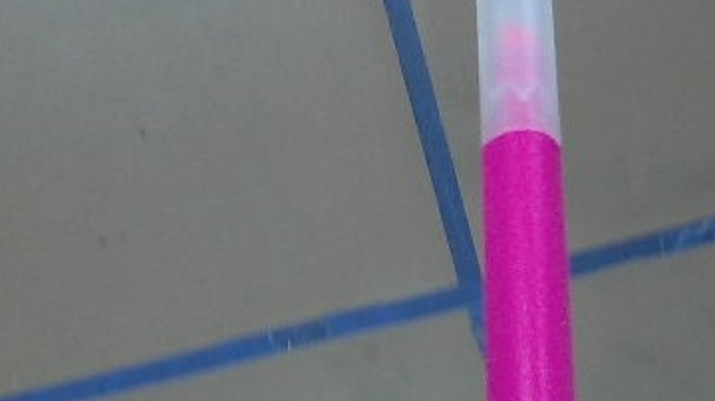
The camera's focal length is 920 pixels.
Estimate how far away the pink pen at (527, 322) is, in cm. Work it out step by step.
Real size: about 1.4 cm
Endpoints: (488, 324), (569, 320)
Size in the image = sqrt((569 - 488)^2 + (324 - 320)^2) = 81 px
Depth = focal length * real size / size in the image = 920 * 1.4 / 81 = 15.9 cm
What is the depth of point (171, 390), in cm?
38.0
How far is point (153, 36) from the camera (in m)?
0.35
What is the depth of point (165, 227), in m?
0.37
